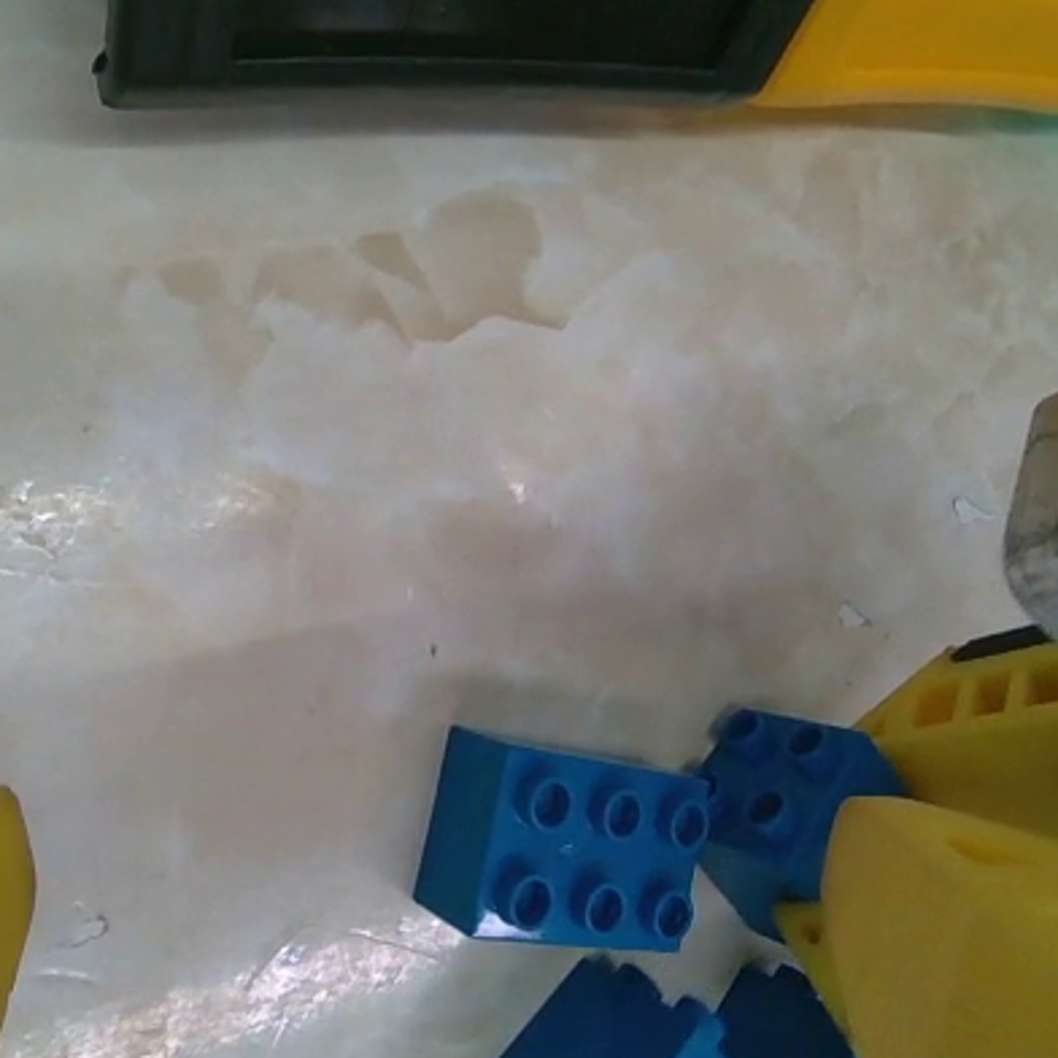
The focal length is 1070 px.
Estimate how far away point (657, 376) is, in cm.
22.2
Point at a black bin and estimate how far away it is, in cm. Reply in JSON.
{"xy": [438, 33], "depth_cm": 15.7}
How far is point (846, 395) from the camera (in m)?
0.251
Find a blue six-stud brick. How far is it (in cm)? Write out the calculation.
Pixel: (568, 838)
Edge pixels: (426, 824), (691, 876)
Apparent size = √((691 − 426)² + (876 − 824)²) = 270 px
Real size ≈ 5.0 cm
Depth = focal length × real size ÷ apparent size = 1070 × 5.0 ÷ 270 = 19.8 cm
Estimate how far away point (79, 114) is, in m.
0.165
